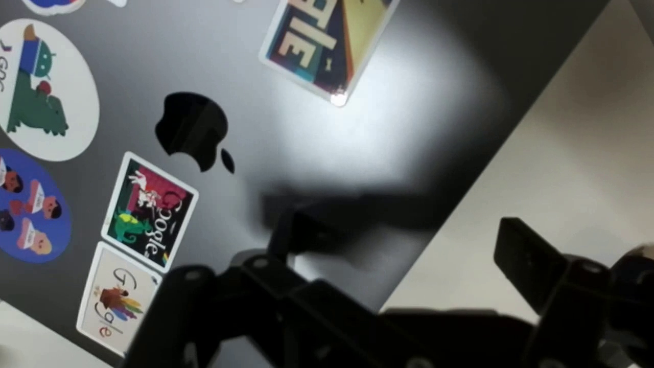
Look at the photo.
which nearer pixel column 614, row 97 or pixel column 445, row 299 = pixel column 614, row 97
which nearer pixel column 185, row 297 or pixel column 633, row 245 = pixel column 185, row 297
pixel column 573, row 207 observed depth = 0.31 metres
